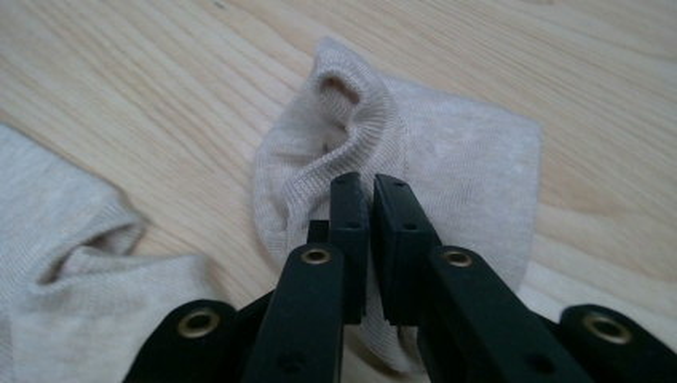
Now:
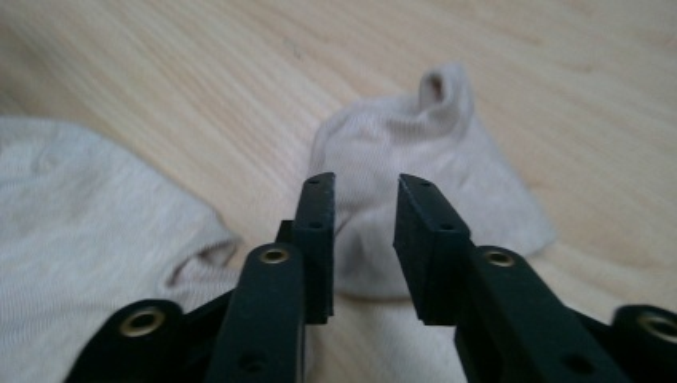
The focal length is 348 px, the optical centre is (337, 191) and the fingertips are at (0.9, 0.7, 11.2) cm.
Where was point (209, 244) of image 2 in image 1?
[103, 229]
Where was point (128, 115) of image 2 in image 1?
[13, 87]
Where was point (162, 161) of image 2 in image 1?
[54, 138]
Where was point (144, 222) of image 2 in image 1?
[30, 210]
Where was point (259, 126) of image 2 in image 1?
[173, 90]
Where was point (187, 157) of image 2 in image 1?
[86, 130]
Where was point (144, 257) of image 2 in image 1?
[29, 251]
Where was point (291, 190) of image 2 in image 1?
[211, 161]
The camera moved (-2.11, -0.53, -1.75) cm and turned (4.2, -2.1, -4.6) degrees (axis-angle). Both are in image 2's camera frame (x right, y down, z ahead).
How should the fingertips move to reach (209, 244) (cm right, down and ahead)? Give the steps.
In image 1: (103, 229)
Lens distortion: small
Corrected for the turn = (103, 229) rotated by (-4.2, 2.1, 4.6) degrees = (116, 236)
Disparity in x = 116 - 209 = -93 px
Pixels from centre = 116 - 337 = -221 px
Depth = (focal length · move right - pixels from centre · move ahead) / disparity = (348 · (-2.11) - (-221) · (-1.75)) / (-93) = (-734.28 - 386.75) / (-93) = -1121.03 / (-93) = 12.1 cm
Right of the camera = (x - centre x) · depth / focal length = (209 - 337) · 12.1 / 348 = -4.5 cm
Down from the camera = (y - centre y) · depth / focal length = (244 - 191) · 12.1 / 348 = 1.8 cm
From the fingertips = (right, down, depth) - fingertips = (-4.5, 1.8, 12.1) - (0.9, 0.7, 11.2) = (-5.4, 1.1, 0.9) cm
If I closed now, would that point be between the fingertips? no
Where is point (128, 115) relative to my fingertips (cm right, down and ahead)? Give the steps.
In image 1: (13, 87)
Lens distortion: small
Corrected for the turn = (13, 87) rotated by (-4.2, 2.1, 4.6) degrees = (50, 93)
Disparity in x = 50 - 128 = -78 px
Pixels from centre = 50 - 337 = -287 px
Depth = (focal length · move right - pixels from centre · move ahead) / disparity = (348 · (-2.11) - (-287) · (-1.75)) / (-78) = (-734.28 - 502.25) / (-78) = -1236.53 / (-78) = 15.9 cm
Right of the camera = (x - centre x) · depth / focal length = (128 - 337) · 15.9 / 348 = -9.5 cm
Down from the camera = (y - centre y) · depth / focal length = (115 - 191) · 15.9 / 348 = -3.5 cm
From the fingertips = (right, down, depth) - fingertips = (-9.5, -3.5, 15.9) - (0.9, 0.7, 11.2) = (-10.4, -4.2, 4.7) cm
If I closed now, would that point be between the fingertips? no
